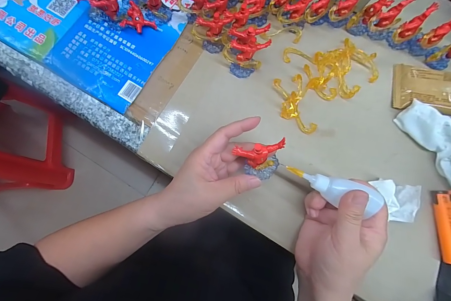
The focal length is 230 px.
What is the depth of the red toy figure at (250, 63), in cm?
30.5
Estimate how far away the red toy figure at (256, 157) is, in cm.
23.7
